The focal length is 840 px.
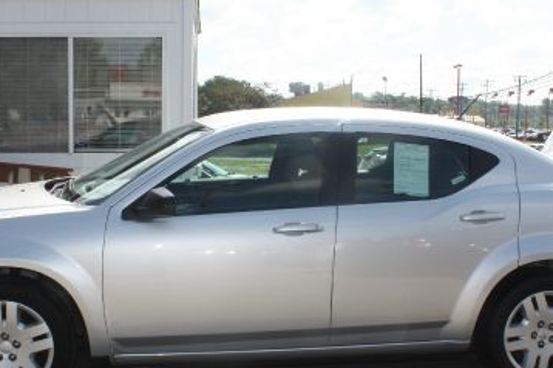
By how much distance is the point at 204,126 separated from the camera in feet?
16.8

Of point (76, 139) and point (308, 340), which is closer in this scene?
point (308, 340)

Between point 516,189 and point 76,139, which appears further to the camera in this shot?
point 76,139

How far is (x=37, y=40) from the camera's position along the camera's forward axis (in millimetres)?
9512

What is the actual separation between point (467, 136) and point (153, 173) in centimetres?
185

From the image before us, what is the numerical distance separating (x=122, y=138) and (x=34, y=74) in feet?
4.02

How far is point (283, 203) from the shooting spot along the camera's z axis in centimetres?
469

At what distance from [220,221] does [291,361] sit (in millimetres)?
911

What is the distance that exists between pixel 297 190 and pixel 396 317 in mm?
899

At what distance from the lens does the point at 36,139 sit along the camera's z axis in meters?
9.72

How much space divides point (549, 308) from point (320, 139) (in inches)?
64.4

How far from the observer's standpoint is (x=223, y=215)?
4.59m

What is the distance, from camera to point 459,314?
189 inches

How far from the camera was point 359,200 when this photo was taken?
15.6ft

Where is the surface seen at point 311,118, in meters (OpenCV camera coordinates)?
(0.20, -0.39, 4.98)

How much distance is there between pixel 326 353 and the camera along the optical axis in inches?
186

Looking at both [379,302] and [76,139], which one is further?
[76,139]

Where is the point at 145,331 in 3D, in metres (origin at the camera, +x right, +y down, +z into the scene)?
(-0.70, 0.79, 4.50)

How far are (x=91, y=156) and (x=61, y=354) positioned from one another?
18.0 ft

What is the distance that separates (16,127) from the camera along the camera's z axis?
9.70m

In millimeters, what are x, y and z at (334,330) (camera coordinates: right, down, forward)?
(320, 809, 4687)
